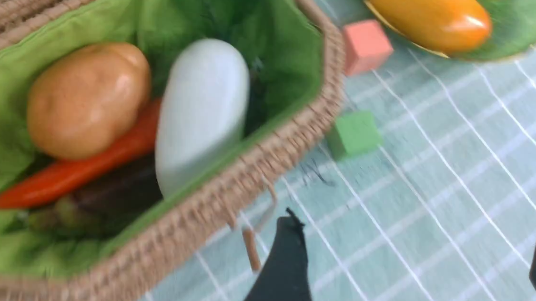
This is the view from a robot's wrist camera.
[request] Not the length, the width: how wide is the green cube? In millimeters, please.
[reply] The real-world width of the green cube is close to 43 millimetres.
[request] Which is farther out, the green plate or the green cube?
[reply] Of the two, the green plate and the green cube, the farther is the green plate.
